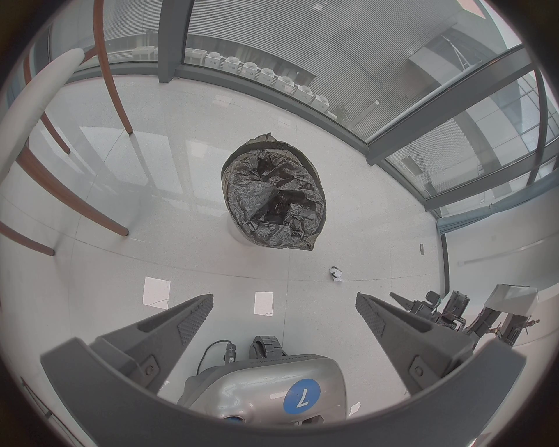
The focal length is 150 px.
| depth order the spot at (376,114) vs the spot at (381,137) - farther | the spot at (381,137) |
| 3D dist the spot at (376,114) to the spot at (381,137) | 20.4 centimeters |
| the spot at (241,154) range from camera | 31.1 centimeters |
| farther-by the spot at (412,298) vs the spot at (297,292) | 40.5 centimeters |
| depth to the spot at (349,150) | 94.3 centimeters |
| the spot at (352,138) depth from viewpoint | 93.7 centimeters |
